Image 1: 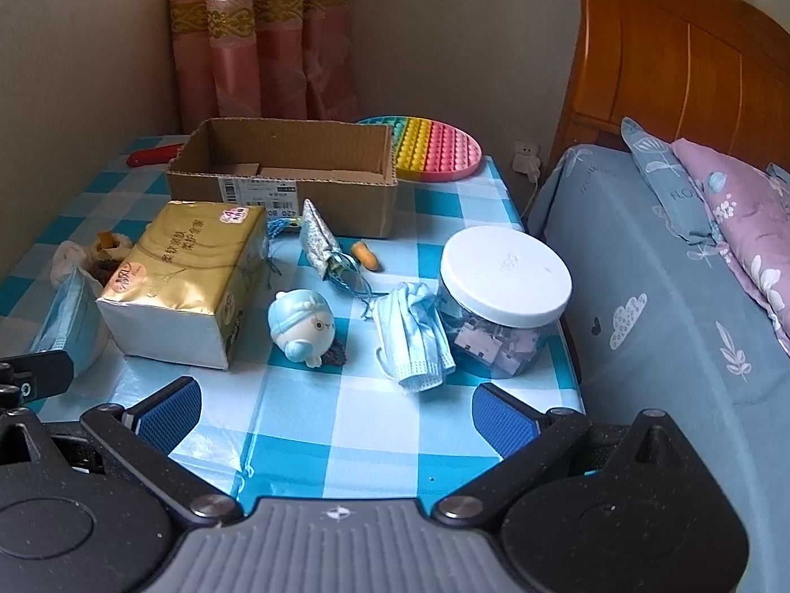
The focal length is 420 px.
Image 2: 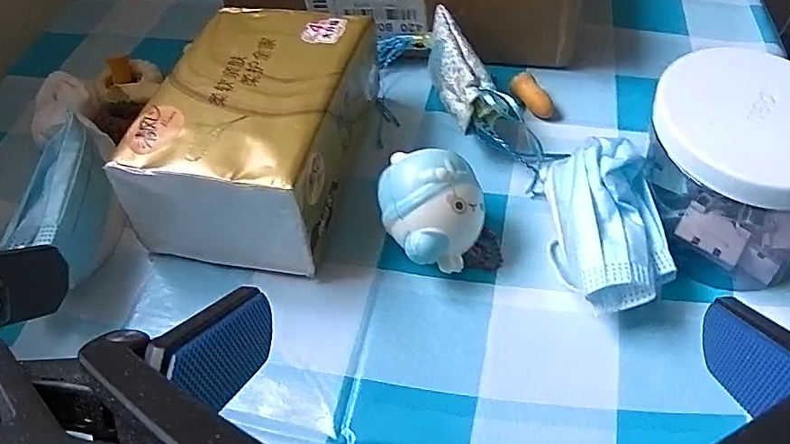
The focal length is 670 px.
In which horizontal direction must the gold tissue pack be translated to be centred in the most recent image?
right
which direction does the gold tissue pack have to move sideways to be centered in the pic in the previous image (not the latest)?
right
